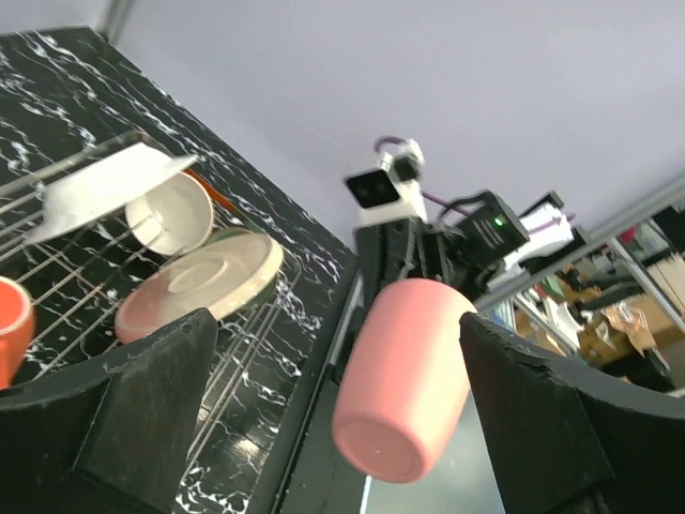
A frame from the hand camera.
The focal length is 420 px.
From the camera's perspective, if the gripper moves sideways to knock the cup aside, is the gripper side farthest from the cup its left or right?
right
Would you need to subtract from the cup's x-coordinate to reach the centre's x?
no
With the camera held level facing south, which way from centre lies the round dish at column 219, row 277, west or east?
east
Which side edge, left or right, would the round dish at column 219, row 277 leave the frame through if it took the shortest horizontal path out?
left
